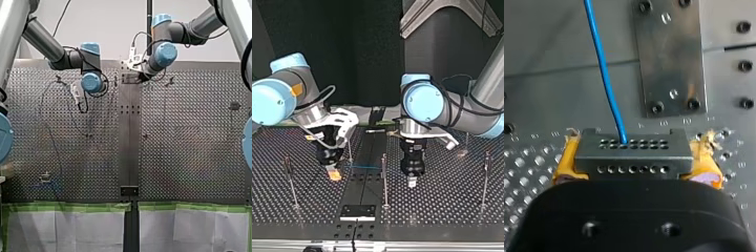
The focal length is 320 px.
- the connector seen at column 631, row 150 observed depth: 11.4 cm.
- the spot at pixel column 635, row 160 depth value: 11.0 cm.
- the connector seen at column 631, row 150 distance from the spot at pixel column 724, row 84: 18.8 cm.
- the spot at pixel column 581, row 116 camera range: 28.6 cm.
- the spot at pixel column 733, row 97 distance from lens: 27.8 cm.
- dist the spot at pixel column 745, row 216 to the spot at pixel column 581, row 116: 18.5 cm.
